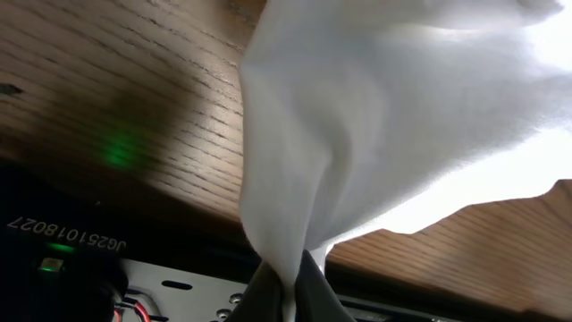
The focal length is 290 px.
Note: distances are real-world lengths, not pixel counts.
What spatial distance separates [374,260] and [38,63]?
0.704 feet

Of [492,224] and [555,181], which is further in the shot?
[492,224]

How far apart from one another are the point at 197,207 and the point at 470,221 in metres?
0.17

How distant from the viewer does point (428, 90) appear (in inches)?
4.95

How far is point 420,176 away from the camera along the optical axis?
0.473 feet

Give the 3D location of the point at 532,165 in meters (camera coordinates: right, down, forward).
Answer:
(0.133, 0.002, 0.156)

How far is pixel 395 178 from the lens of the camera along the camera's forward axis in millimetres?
144

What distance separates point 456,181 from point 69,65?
0.18 meters

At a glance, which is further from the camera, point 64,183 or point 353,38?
point 64,183

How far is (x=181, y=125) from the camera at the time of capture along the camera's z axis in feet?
0.41

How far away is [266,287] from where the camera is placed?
6.7 cm

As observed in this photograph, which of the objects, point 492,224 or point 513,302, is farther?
point 513,302

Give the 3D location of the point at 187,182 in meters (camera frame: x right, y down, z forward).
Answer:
(-0.051, 0.011, 0.147)

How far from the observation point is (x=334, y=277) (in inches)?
8.32

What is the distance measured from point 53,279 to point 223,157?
87 millimetres

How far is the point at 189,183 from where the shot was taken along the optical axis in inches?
5.80

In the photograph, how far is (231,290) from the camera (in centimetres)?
16.0
